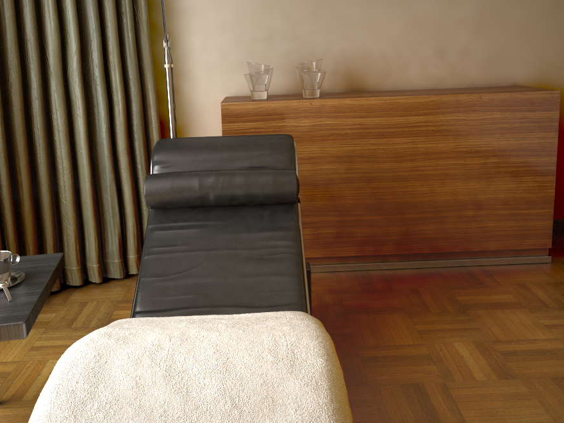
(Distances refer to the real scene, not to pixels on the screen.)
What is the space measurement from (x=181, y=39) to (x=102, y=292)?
1402 millimetres

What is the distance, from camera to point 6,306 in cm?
147

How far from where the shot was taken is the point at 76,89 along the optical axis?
8.61ft

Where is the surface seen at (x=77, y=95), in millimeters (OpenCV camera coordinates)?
(-968, -550, 2633)

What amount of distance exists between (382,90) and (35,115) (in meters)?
1.82

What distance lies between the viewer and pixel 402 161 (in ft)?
9.28

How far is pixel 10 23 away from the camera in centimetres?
236

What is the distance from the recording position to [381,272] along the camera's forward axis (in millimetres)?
2959

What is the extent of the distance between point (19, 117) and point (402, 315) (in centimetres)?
190

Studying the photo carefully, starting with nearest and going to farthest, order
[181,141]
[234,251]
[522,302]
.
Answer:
[234,251], [181,141], [522,302]

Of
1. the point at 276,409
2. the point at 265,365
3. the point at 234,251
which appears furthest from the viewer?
the point at 234,251

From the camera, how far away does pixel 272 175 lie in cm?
207

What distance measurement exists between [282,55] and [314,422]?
237cm

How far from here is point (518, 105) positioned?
2770 millimetres

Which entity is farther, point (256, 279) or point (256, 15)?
point (256, 15)

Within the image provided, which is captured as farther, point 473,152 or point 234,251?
point 473,152

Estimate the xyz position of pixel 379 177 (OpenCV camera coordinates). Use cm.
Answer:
(49, -17, 285)

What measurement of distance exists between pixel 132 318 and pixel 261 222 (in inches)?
26.1

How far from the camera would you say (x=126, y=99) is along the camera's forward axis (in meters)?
2.85

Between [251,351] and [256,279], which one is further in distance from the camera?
[256,279]

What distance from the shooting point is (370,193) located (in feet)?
9.41

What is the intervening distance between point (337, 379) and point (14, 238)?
1910mm

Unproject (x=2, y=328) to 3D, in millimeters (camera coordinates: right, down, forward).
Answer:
(-667, 278, 1376)
